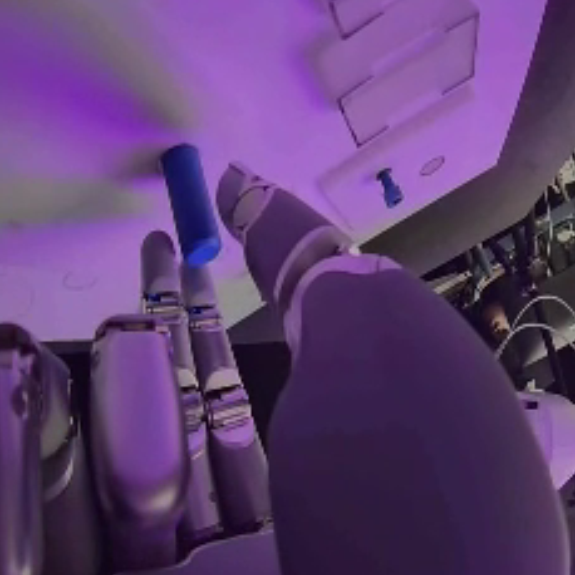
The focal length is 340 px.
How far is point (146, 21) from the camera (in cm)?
8.2
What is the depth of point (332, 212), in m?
0.24
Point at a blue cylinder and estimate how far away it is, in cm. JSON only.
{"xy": [192, 202], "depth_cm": 12.2}
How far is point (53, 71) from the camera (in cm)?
8.0
